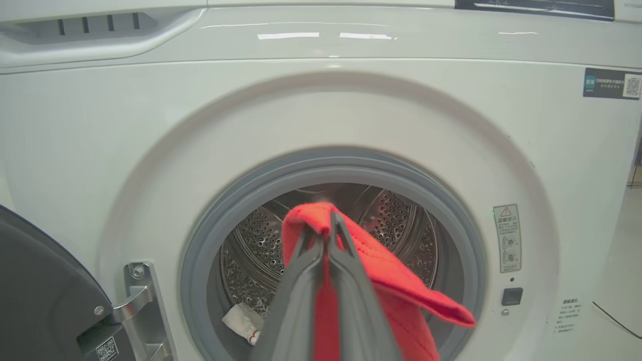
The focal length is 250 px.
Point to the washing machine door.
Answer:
(39,280)

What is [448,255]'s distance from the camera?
0.273 meters

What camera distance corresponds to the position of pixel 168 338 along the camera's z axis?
9.87 inches

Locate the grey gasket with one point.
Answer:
(198, 250)
